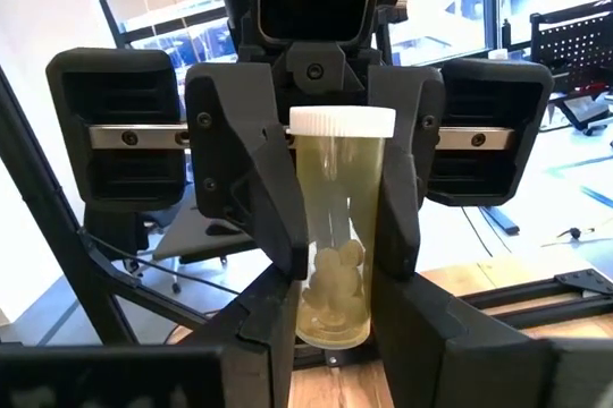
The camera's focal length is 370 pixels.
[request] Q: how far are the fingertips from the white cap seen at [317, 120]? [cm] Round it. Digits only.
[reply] 4
